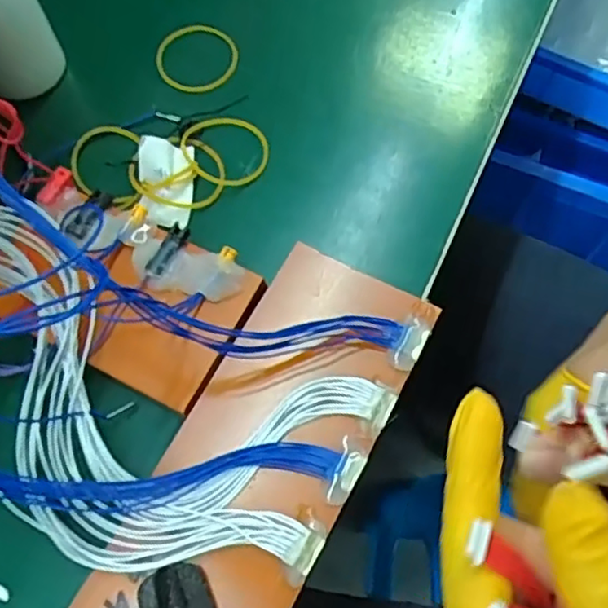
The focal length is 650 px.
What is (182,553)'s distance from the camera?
9.70 inches

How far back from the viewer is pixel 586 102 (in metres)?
0.665

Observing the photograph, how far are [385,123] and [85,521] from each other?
0.239 m

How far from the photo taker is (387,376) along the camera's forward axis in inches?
10.90

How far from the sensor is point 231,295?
291 mm

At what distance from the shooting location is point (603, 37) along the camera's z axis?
0.686 meters

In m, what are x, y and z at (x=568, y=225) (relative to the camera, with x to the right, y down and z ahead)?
(0.288, -0.086, 0.706)

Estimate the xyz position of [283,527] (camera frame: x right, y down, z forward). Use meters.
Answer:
(-0.008, 0.086, 0.249)

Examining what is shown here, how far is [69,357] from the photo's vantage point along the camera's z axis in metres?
0.272

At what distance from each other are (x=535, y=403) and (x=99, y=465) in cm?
17.5

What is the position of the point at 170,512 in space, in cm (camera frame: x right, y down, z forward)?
(-5.2, 8.2, 25.4)

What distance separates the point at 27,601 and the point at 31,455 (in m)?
0.056

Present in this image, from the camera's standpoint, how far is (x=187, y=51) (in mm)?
364

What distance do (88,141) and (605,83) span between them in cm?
51.3

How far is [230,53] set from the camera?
1.185 feet

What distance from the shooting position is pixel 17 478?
0.260 m

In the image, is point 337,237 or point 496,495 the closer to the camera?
point 496,495

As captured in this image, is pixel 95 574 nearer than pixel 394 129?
Yes

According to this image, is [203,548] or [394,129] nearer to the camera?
[203,548]

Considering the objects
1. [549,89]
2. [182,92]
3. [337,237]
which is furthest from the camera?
[549,89]

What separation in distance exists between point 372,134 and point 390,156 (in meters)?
0.018

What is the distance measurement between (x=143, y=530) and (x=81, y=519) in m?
0.025

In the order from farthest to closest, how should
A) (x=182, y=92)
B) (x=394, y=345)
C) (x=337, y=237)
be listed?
(x=182, y=92)
(x=337, y=237)
(x=394, y=345)
